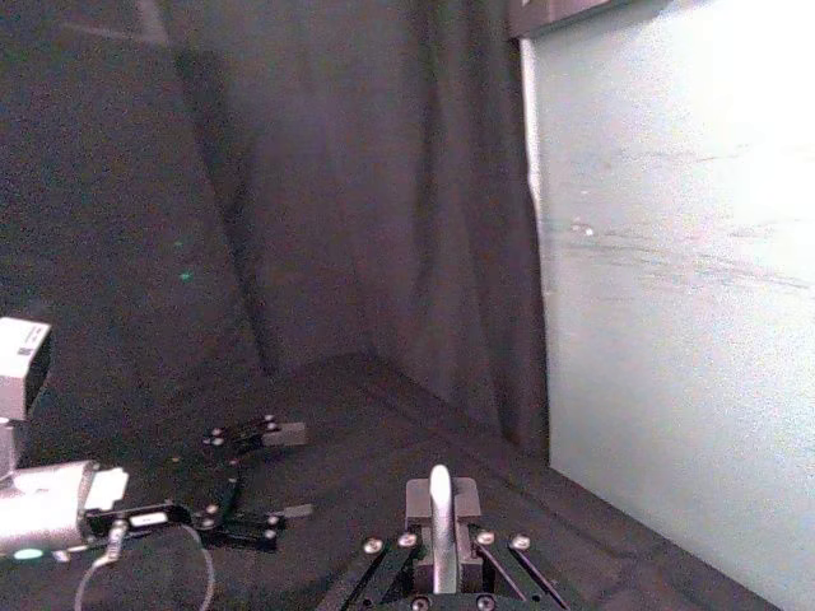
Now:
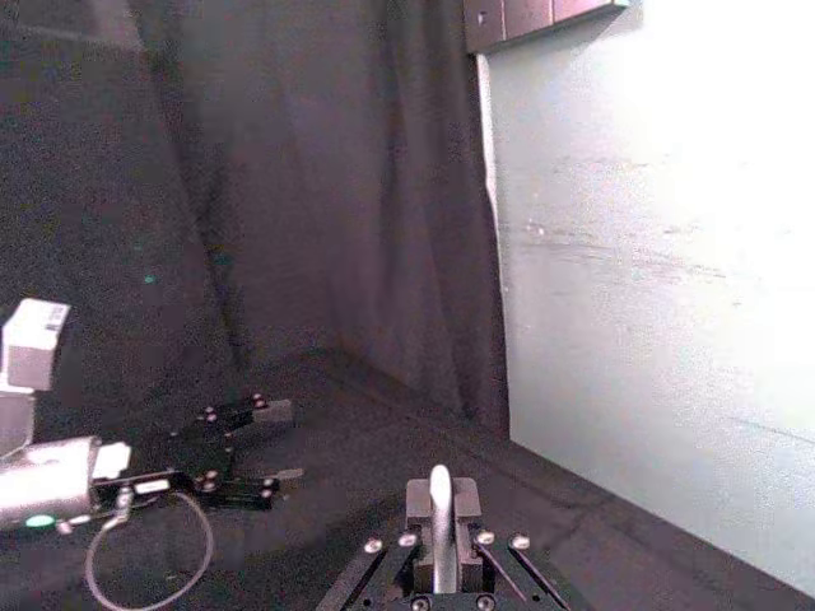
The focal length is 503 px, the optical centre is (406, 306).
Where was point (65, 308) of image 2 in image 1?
[46, 328]
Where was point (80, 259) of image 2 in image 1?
[106, 259]
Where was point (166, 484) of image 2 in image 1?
[163, 517]
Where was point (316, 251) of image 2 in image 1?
[347, 251]
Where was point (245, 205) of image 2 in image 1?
[273, 203]
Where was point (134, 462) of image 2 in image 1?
[130, 492]
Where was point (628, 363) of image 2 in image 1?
[686, 379]
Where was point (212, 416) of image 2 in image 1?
[218, 440]
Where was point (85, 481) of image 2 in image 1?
[76, 513]
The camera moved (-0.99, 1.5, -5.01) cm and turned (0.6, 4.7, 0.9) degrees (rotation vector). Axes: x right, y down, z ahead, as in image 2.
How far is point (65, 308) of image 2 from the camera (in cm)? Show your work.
Same point in image 1: (46, 328)
Lens distortion: small
With the camera's turn undone = (46, 328) rotated by (-0.6, -4.7, -0.9) degrees = (-20, 341)
Parallax in x = -20 − 65 = -85 px
Pixels from centre = -20 − 406 = -426 px
Depth = (focal length × move right − pixels from centre × move ahead) ÷ parallax = (503 × (-0.99) − (-426) × (-5.01)) ÷ (-85) = (-497.97 − 2134.26) ÷ (-85) = -2632.23 ÷ (-85) = 31.0 cm
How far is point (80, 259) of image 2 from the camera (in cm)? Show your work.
Same point in image 1: (106, 259)
Lens distortion: small
With the camera's turn undone = (106, 259) rotated by (-0.6, -4.7, -0.9) degrees = (47, 267)
Parallax in x = 47 − 80 = -33 px
Pixels from centre = 47 − 406 = -359 px
Depth = (focal length × move right − pixels from centre × move ahead) ÷ parallax = (503 × (-0.99) − (-359) × (-5.01)) ÷ (-33) = (-497.97 − 1798.59) ÷ (-33) = -2296.56 ÷ (-33) = 69.6 cm
